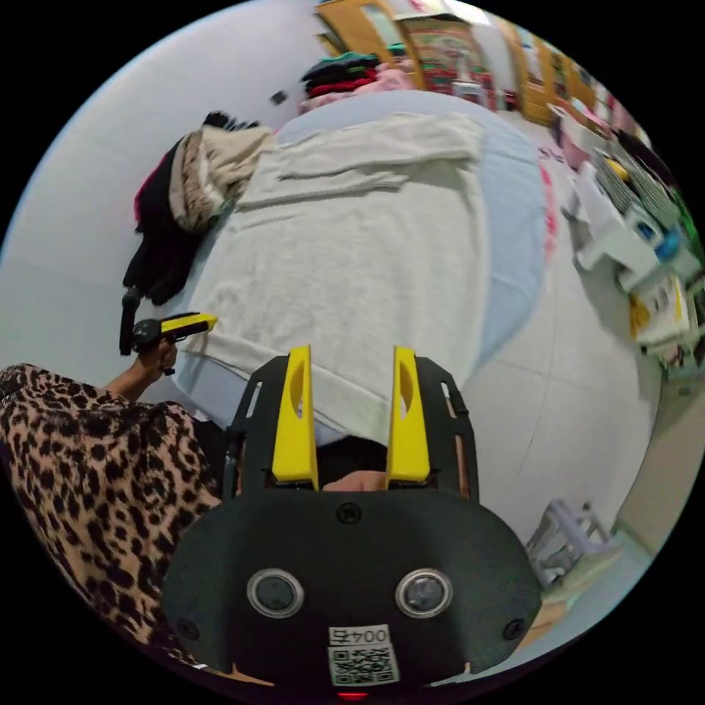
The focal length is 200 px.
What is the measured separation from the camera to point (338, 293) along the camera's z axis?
0.331m

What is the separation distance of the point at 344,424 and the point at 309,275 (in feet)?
0.888

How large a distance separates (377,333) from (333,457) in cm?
20.5

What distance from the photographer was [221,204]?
0.520 meters

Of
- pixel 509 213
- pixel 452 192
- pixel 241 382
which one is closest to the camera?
pixel 509 213

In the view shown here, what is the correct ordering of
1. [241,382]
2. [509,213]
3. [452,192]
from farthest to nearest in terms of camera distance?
1. [241,382]
2. [452,192]
3. [509,213]

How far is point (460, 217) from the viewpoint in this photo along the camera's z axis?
27.1 centimetres

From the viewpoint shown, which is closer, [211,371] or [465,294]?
[465,294]

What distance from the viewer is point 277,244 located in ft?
1.345

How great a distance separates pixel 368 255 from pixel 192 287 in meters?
0.649

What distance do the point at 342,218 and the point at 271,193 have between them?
0.318 metres

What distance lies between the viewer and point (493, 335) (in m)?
0.236

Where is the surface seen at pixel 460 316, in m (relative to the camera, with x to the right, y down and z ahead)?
(0.147, -0.055, 0.254)

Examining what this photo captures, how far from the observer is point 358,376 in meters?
0.298

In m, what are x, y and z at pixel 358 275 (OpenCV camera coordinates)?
(0.011, -0.133, 0.322)

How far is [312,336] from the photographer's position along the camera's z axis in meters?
0.336

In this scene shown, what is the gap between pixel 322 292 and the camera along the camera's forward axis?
0.343 meters

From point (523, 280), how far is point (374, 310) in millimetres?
235

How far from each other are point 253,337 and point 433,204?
0.428 m

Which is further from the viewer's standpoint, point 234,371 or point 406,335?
point 234,371

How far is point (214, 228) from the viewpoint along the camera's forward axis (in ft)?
1.926

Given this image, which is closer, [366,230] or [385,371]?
[385,371]

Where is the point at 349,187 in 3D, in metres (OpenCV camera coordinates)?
(-0.007, -0.358, 0.348)
